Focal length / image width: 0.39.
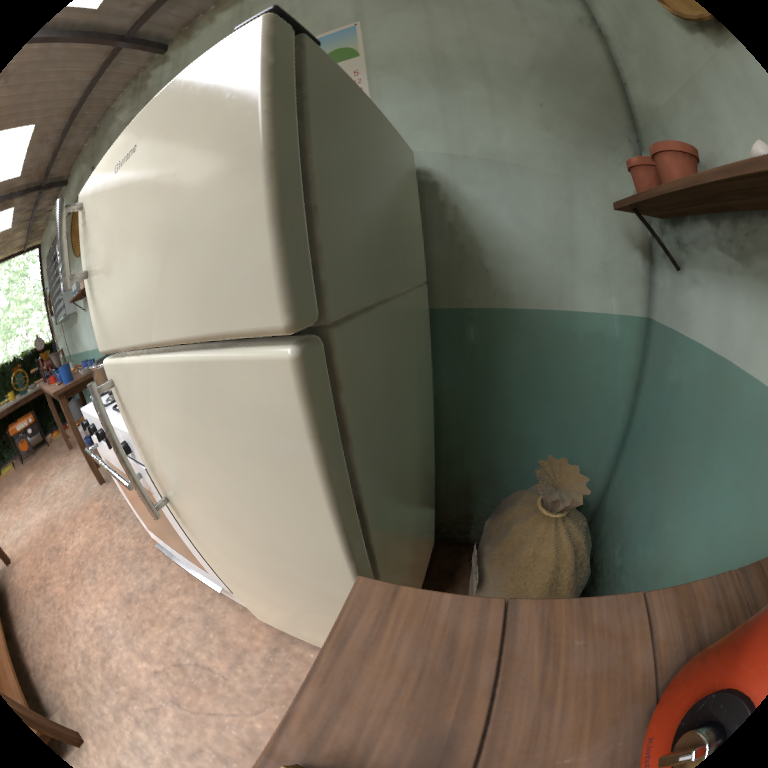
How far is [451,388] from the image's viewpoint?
2.951 feet

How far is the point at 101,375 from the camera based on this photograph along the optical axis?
0.681 m

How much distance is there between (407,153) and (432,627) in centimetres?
83.7

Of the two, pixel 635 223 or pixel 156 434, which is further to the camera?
pixel 635 223

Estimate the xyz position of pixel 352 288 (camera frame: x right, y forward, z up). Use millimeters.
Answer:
(-37, 336, 112)

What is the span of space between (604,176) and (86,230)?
1.189 metres

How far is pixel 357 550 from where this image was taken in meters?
0.372

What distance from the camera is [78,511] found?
1.240 meters

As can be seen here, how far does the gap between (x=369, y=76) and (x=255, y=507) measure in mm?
1134

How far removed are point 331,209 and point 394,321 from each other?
24.4cm

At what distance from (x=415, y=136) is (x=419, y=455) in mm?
871

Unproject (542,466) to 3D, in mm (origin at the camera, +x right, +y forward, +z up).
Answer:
(371, 611, -193)

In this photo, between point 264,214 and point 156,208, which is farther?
point 156,208

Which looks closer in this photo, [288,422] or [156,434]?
[288,422]

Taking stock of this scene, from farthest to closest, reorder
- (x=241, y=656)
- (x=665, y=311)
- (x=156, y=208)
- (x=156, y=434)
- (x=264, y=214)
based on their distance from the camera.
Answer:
(x=241, y=656) > (x=665, y=311) > (x=156, y=434) > (x=156, y=208) > (x=264, y=214)

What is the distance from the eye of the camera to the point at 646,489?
565 millimetres

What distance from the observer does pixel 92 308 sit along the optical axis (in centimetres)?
36.6

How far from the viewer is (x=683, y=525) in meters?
0.361

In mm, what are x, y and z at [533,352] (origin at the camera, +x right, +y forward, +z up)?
(426, 772, 90)

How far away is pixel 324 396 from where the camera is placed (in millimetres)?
287

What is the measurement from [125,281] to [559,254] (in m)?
0.925

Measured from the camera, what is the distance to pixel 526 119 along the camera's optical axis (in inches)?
19.91

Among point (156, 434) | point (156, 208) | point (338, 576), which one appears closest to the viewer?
point (156, 208)
